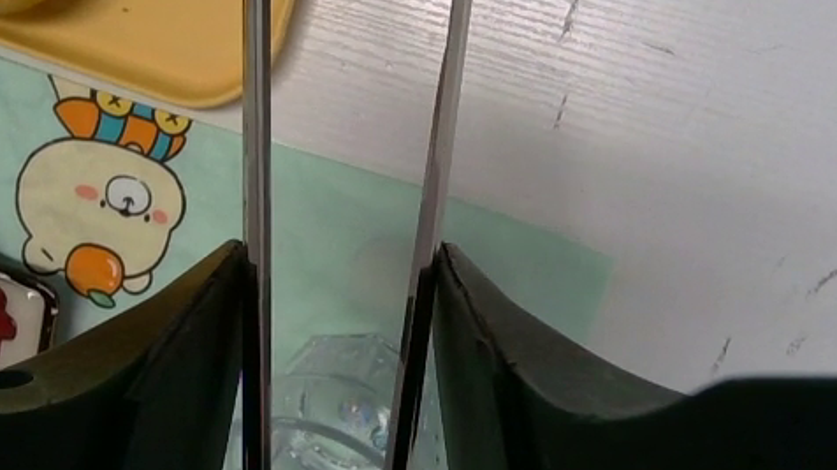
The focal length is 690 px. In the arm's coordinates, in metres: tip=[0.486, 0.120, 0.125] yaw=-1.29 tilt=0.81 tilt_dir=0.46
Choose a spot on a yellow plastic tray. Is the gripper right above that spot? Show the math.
Yellow plastic tray: at (148, 32)
Where the gripper would land: (405, 201)
Gap right in the image ≈ -0.098 m
Gap up in the image ≈ 0.062 m
Image right, in the arm's axes = (cos(yaw), sin(yaw)) = (cos(-1.29), sin(-1.29)) = (0.277, -0.961)
Image up, in the arm's axes = (-sin(yaw), cos(yaw)) = (0.961, 0.277)
Move = gap right * image right + gap up * image up = -0.098 * (0.277, -0.961) + 0.062 * (0.961, 0.277) = (0.032, 0.111) m
New position = tip + move = (0.486, 0.120) + (0.032, 0.111) = (0.518, 0.231) m
Length of the move = sqrt(0.032^2 + 0.111^2) = 0.116 m
Lined up (within 0.02 m)? 0.116 >= 0.02, so no
